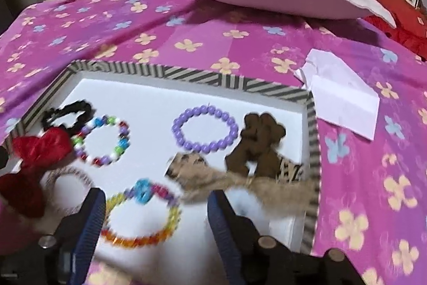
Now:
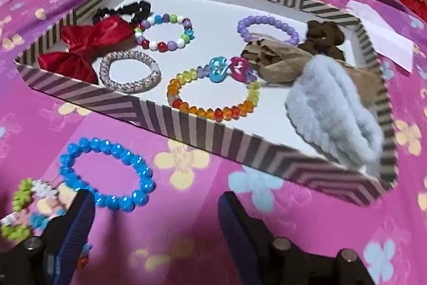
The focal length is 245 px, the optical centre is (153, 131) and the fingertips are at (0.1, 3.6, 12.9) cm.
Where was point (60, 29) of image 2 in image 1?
[12, 142]
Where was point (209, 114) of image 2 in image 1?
[129, 243]
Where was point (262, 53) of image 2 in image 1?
[182, 176]
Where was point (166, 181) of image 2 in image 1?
out of view
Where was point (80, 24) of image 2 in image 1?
[28, 134]
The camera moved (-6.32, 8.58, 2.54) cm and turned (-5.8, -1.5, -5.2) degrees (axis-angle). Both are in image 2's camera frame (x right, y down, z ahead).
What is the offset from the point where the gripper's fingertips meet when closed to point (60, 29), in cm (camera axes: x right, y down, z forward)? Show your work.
Same point in image 1: (12, 142)
Lens distortion: too large to triangulate
Depth by eye ≈ 24.9 cm
Right of the camera ≈ -10.7 cm
Down from the camera ≈ -11.6 cm
Offset = (right, down, depth) - fingertips = (-10.7, -11.6, 24.9) - (0.1, 3.6, 12.9) = (-10.8, -15.2, 12.0) cm
If I closed now, would that point be between the fingertips? no
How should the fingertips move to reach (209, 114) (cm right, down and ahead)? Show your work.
Same point in image 1: (129, 243)
Lens distortion: too large to triangulate
Depth by eye ≈ 17.6 cm
Right of the camera = (x - centre x) · depth / focal length = (209 - 153) · 17.6 / 245 = 4.0 cm
Down from the camera = (y - centre y) · depth / focal length = (114 - 131) · 17.6 / 245 = -1.2 cm
Offset = (right, down, depth) - fingertips = (4.0, -1.2, 17.6) - (0.1, 3.6, 12.9) = (3.9, -4.8, 4.7) cm
If I closed now, would that point be between the fingertips? no
